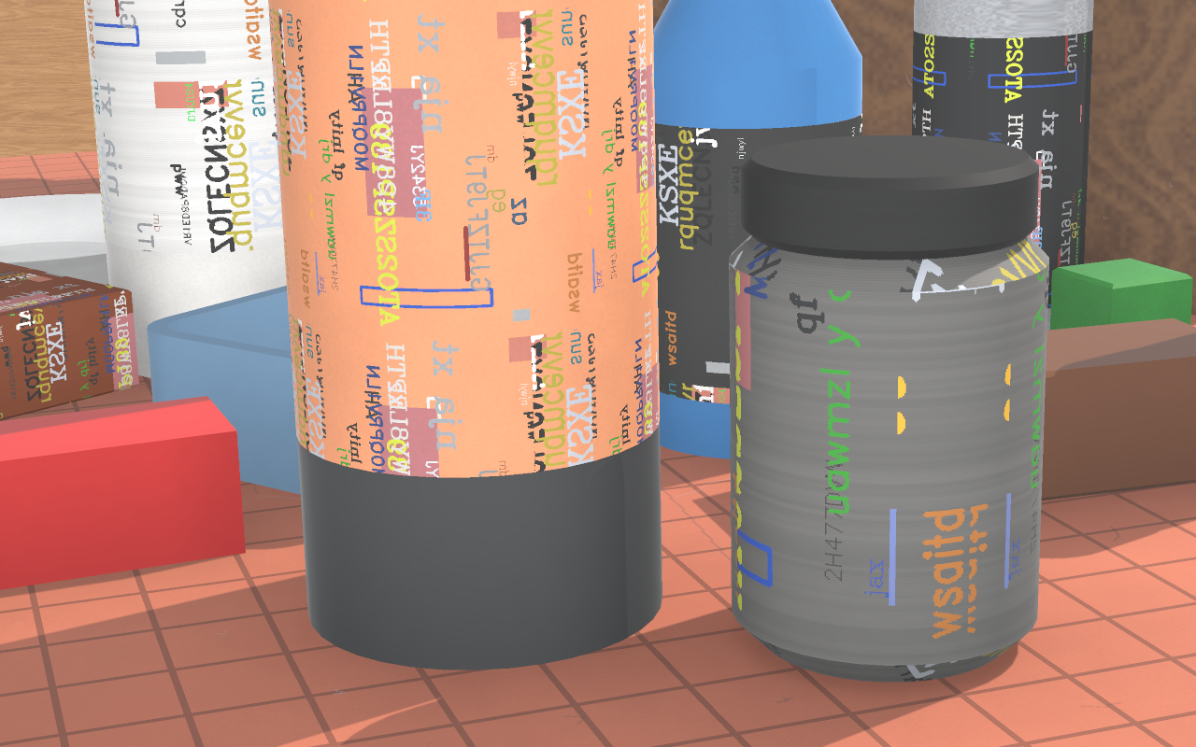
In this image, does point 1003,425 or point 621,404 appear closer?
point 1003,425

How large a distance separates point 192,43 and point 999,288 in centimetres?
30.7

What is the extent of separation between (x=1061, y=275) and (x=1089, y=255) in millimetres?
80

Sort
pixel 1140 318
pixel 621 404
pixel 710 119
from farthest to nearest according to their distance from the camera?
pixel 1140 318, pixel 710 119, pixel 621 404

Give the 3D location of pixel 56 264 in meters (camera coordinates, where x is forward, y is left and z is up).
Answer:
(0.731, 0.193, 0.039)

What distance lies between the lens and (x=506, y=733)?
376 millimetres

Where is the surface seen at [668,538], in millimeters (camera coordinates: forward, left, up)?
(477, -16, -38)

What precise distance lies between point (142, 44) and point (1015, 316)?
12.56 inches

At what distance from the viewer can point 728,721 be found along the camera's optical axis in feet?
1.243

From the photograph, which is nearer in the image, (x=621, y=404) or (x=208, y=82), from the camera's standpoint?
(x=621, y=404)

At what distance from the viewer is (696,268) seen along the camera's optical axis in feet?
1.726

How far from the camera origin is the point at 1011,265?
0.377 meters

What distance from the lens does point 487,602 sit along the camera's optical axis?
1.317ft

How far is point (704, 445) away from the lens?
537 millimetres

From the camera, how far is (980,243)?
372mm

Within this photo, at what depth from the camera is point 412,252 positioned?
0.384m

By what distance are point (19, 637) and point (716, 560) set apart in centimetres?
15.2
